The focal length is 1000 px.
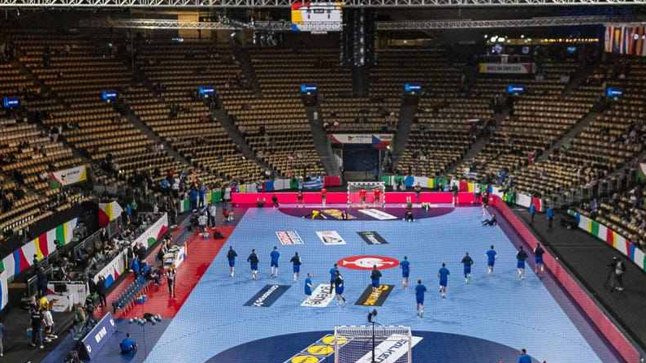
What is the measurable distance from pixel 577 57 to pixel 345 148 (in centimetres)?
1501

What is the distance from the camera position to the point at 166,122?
181 ft

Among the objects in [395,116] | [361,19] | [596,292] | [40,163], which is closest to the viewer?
[361,19]

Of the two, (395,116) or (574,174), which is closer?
(574,174)

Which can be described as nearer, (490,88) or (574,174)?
(574,174)

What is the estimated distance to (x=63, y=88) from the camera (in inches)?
2025

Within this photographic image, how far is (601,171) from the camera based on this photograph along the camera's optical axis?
148ft

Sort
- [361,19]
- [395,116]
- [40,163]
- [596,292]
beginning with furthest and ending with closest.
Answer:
[395,116] > [40,163] > [596,292] > [361,19]

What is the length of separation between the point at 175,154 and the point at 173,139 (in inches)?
67.7

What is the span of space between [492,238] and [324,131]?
20051mm

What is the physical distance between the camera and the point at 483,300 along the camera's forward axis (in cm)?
3097

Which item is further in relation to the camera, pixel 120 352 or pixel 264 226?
pixel 264 226

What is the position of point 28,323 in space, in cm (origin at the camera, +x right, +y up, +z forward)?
(-828, -399, 2784)

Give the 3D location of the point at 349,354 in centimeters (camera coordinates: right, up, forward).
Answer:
(68, -438, 2508)

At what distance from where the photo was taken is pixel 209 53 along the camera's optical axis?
207ft

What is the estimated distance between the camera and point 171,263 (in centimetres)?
3260

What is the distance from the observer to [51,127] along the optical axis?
46.2m

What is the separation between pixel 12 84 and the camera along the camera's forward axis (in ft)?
157

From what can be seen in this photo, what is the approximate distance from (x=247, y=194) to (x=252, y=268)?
55.8 ft

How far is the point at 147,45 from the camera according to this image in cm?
6142

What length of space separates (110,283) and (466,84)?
35.3 metres

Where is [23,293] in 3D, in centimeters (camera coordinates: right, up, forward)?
(-888, -333, 2944)

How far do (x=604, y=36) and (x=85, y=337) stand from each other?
3665 cm
